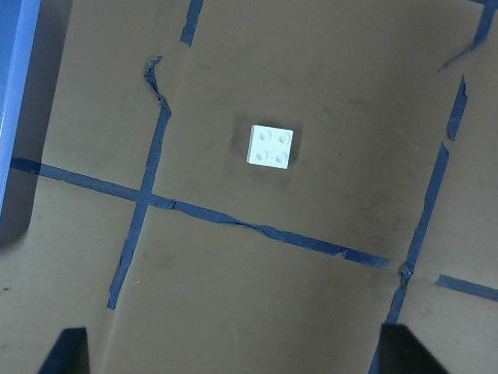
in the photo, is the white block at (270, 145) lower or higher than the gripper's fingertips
higher

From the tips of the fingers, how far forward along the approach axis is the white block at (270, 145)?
22.8 cm

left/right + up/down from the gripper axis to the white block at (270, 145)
right 4.7 cm and up 5.2 cm

